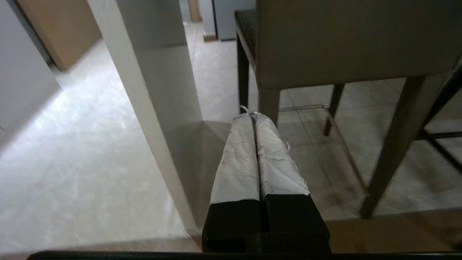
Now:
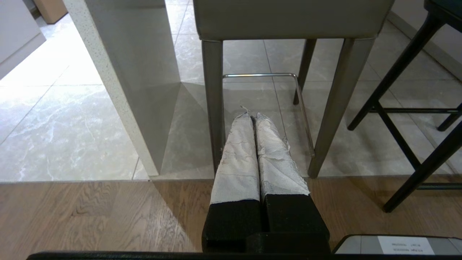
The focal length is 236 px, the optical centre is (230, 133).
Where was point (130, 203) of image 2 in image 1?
out of view
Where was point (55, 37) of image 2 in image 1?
[69, 84]
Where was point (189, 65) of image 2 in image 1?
[208, 102]
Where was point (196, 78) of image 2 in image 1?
[217, 116]
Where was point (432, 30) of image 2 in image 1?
out of view
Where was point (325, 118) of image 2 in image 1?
[383, 156]
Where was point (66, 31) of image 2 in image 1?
[80, 78]
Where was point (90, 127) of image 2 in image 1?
[115, 178]
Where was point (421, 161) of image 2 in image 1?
out of view
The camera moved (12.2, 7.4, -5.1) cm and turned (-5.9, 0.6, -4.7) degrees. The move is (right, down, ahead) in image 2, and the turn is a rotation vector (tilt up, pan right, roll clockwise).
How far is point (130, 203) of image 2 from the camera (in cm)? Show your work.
Match in image 1: out of view, so can't triangulate
Depth ≈ 80.5 cm
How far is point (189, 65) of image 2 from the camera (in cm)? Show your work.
Match in image 1: (208, 102)
Lens distortion: small
With the camera's turn undone = (208, 102) rotated by (5.9, -0.6, 4.7) degrees = (209, 75)
Parallax in x = 209 − 189 = 20 px
Pixels from centre = 209 − 230 = -21 px
Depth = (focal length × move right − pixels from centre × move ahead) ÷ parallax = (236 × 12.2 − (-21) × (-5.1)) ÷ 20 = (2879.2 − 107.1) ÷ 20 = 2772.1 ÷ 20 = 138.6 cm
